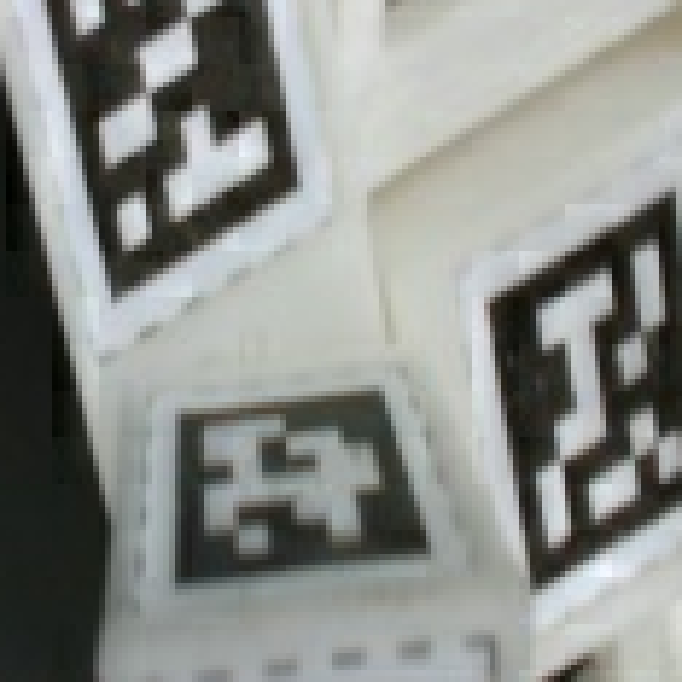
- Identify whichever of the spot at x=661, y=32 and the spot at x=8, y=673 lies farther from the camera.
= spot at x=8, y=673
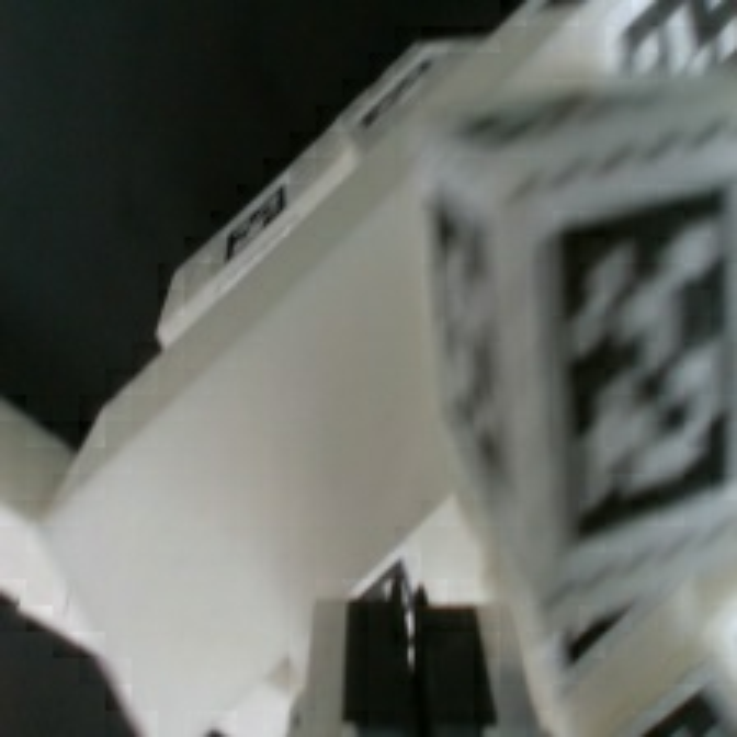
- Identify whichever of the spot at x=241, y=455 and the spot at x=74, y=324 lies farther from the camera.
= spot at x=74, y=324
